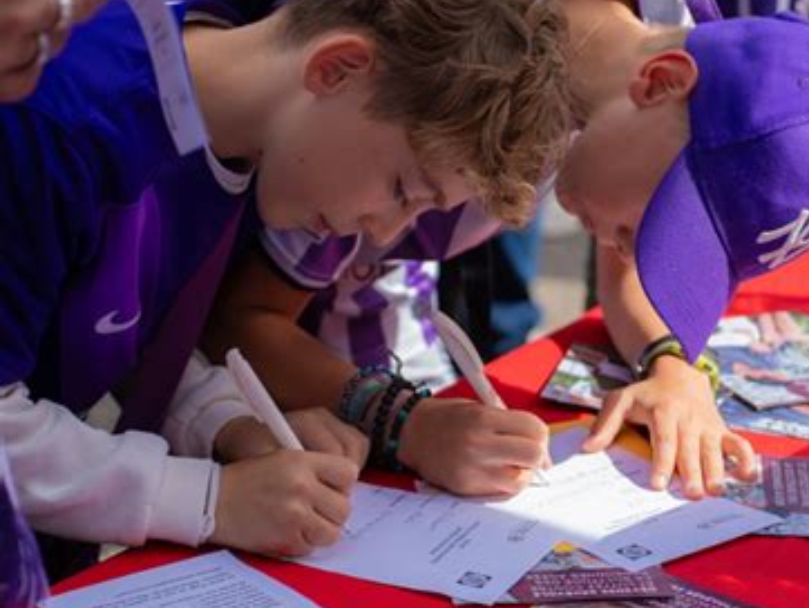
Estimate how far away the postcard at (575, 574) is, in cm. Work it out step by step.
Endpoints: (500, 600), (672, 593)
Physical size ≈ 14.4 cm
Size in the image = √((672 − 500)² + (600 − 593)²) = 172 px
Focal length ≈ 1790 px
Depth = focal length × physical size / size in the image = 1790 × 14.4 / 172 = 149.9 cm
